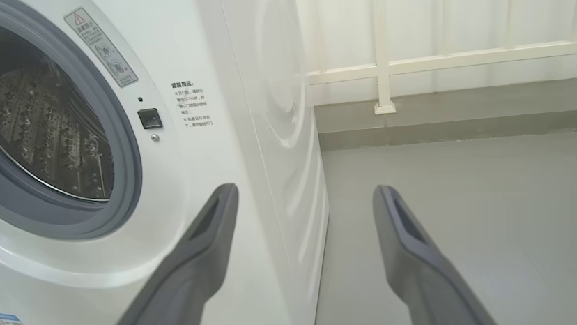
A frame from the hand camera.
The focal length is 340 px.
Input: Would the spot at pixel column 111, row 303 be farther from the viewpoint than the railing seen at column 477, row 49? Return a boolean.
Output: false
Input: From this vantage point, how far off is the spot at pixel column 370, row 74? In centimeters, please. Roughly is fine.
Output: Somewhere near 123 centimeters.
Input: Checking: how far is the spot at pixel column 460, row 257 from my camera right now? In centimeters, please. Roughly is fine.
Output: I'd say 70 centimeters.
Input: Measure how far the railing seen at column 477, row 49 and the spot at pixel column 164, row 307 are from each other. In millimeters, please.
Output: It's about 1354 millimeters.
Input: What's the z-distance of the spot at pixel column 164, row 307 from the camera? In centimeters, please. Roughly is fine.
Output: Looks like 7 centimeters.
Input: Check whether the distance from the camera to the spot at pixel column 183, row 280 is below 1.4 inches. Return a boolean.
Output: false
